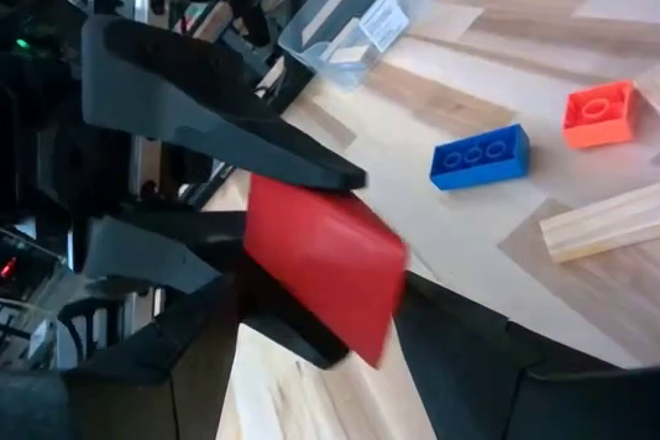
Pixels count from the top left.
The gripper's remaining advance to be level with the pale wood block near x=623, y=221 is 10.1 cm.
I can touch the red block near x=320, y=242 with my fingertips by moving 0.1 cm to the right, 1.7 cm up and 0.7 cm back.
